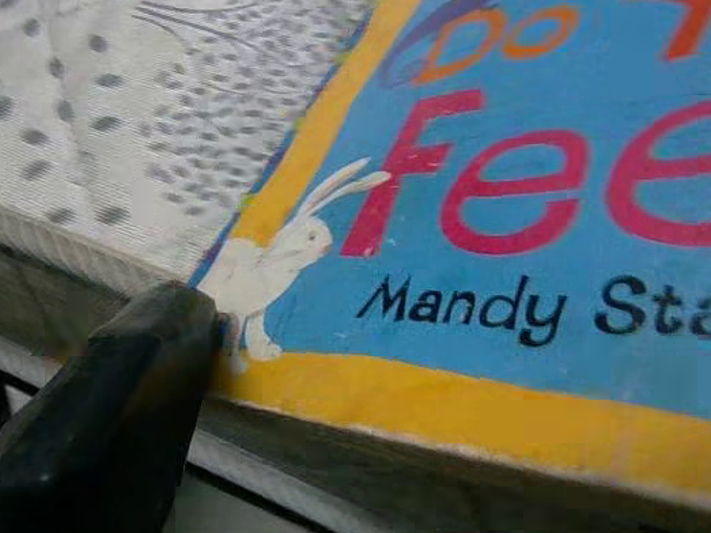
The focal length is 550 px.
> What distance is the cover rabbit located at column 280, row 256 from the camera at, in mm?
108
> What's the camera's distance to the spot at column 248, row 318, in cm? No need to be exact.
10
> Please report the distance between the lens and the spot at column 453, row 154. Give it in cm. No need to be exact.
10
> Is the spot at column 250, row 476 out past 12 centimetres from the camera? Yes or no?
Yes
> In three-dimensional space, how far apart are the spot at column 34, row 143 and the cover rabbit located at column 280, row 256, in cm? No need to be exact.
12
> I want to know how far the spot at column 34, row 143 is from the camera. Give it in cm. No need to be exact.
18
